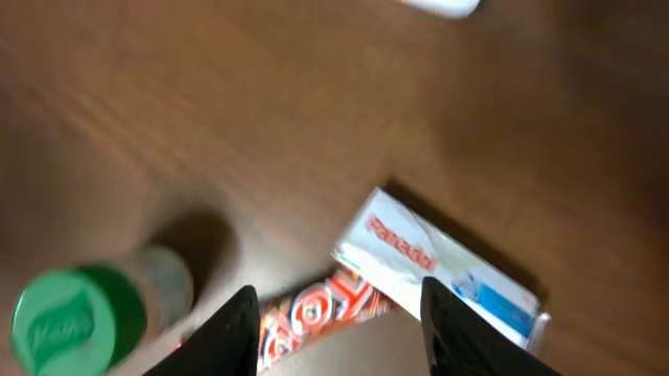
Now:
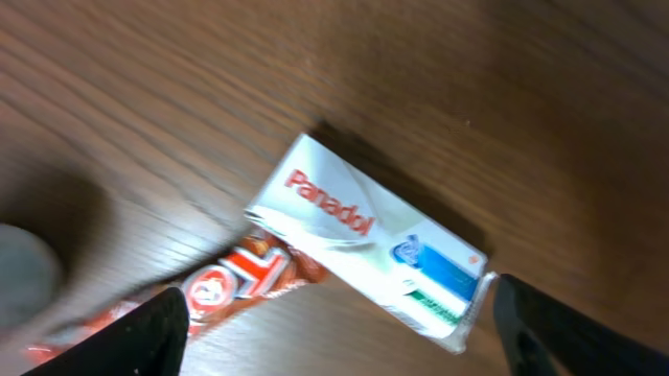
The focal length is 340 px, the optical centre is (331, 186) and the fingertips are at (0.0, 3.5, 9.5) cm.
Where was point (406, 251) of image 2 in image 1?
[466, 287]
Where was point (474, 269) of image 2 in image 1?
[528, 309]
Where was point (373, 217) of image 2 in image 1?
[438, 258]
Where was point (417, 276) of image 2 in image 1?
[478, 309]
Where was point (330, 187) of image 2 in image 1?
[401, 232]
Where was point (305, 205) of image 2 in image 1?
[382, 245]
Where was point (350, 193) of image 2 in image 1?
[418, 238]
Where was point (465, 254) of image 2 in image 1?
[520, 295]
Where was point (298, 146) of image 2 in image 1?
[375, 198]
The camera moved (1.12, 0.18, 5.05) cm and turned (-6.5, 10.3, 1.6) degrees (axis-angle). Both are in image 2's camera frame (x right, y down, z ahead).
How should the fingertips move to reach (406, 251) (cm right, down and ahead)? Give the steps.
Match in image 1: (466, 287)
Lens distortion: small, but the parallax is too slight for a reliable depth
Depth by eye ≈ 17.4 cm
Right of the camera = (x - centre x) · depth / focal length = (406 - 331) · 17.4 / 340 = 3.8 cm
Down from the camera = (y - centre y) · depth / focal length = (251 - 186) · 17.4 / 340 = 3.3 cm
From the fingertips = (right, down, depth) - fingertips = (3.8, 3.3, 17.4) - (0.0, 3.5, 9.5) = (3.8, -0.2, 7.9) cm
Would the fingertips close on that exact spot? no
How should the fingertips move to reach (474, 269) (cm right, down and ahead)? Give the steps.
Match in image 1: (528, 309)
Lens distortion: small, but the parallax is too slight for a reliable depth
Depth by eye ≈ 17.9 cm
Right of the camera = (x - centre x) · depth / focal length = (474 - 331) · 17.9 / 340 = 7.5 cm
Down from the camera = (y - centre y) · depth / focal length = (269 - 186) · 17.9 / 340 = 4.4 cm
From the fingertips = (right, down, depth) - fingertips = (7.5, 4.4, 17.9) - (0.0, 3.5, 9.5) = (7.5, 0.9, 8.4) cm
Would the fingertips close on that exact spot? no
